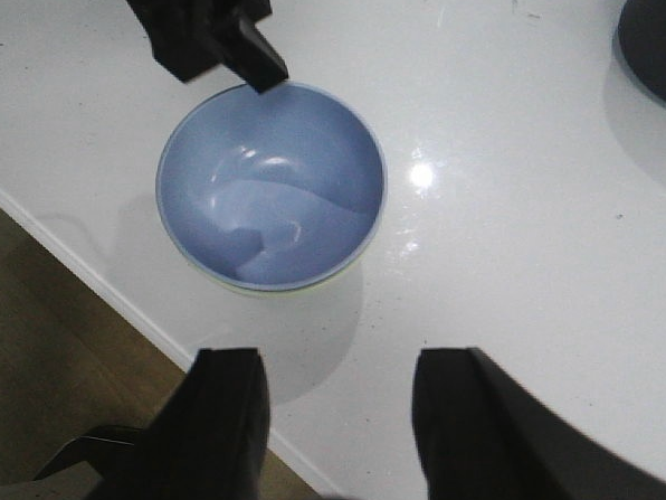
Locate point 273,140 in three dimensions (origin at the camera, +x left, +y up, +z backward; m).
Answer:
(0.040, 0.074, -0.371)

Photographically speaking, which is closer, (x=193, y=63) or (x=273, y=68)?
(x=193, y=63)

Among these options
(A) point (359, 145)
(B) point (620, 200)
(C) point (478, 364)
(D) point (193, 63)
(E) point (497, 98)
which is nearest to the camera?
(C) point (478, 364)

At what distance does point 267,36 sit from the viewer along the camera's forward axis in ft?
1.525

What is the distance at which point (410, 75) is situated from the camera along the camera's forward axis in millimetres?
448

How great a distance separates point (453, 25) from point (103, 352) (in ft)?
3.253

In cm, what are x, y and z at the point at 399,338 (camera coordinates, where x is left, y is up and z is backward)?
(-4.3, -5.8, -36.1)

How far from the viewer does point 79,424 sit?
110.5 cm

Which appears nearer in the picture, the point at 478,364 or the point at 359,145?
the point at 478,364

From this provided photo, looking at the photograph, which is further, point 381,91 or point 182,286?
point 381,91

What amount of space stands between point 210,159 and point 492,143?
0.213 m

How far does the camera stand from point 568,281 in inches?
14.82

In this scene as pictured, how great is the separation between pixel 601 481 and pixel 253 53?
0.842ft

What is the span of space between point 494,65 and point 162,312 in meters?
0.324

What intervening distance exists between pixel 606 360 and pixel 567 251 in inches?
3.01

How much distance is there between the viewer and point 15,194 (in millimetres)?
405

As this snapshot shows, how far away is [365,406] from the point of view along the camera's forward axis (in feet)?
1.128

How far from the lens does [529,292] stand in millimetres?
373

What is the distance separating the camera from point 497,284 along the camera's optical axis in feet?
1.232

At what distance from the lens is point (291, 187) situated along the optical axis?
38.1 centimetres

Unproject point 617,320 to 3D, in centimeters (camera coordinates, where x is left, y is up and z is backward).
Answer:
(-18.6, -4.6, -36.6)

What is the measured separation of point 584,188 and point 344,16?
24.3cm

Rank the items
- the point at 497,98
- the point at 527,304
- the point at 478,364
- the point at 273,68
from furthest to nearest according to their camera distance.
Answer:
the point at 497,98 → the point at 527,304 → the point at 273,68 → the point at 478,364
